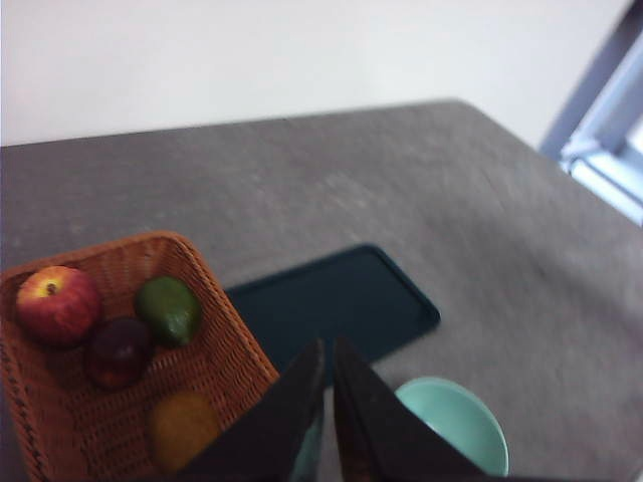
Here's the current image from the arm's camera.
camera depth of the dark purple fruit at pixel (119, 351):
0.40 meters.
pre-approach TCP alignment for the bowl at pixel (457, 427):
0.13 meters right, then 0.28 meters down.
fingertip-to-green fruit at pixel (169, 310) distance:
0.36 meters.
claw alignment to the dark purple fruit at pixel (119, 351):
0.19 meters left, then 0.16 meters down.
the red apple horizontal side vs hand:
Left.
the bowl offset from the fingertips along pointing direction:
0.27 meters.
